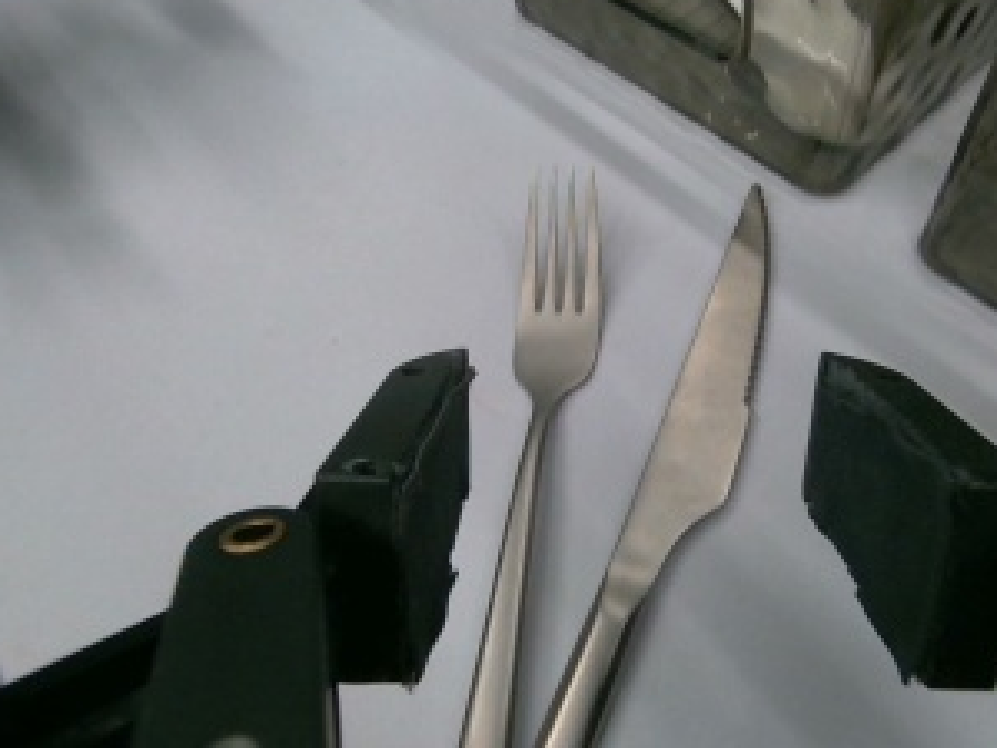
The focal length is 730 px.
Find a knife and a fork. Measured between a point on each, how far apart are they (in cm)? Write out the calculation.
Knife: pixel (689, 477), depth ≈ 17.4 cm
Fork: pixel (559, 290), depth ≈ 20.9 cm
Offset across the image ≈ 5.7 cm
Depth offset = 20.9 - 17.4 = 3.5 cm
Distance = √(offset across the image² + depth offset²) = √(5.7² + 3.5²) = 6.7 cm
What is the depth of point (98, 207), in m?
0.259
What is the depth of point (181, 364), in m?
0.219
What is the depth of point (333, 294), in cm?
22.2
